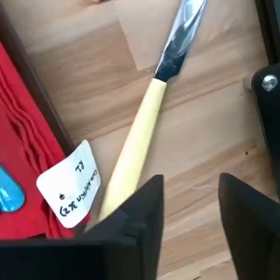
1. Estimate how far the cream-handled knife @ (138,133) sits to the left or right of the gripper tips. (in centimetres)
Left: 2.8 centimetres.
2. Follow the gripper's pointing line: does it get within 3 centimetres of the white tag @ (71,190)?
Nope.
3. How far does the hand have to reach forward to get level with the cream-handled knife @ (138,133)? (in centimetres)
About 6.1 centimetres.
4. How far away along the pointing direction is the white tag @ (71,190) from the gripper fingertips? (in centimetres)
About 2.4 centimetres.
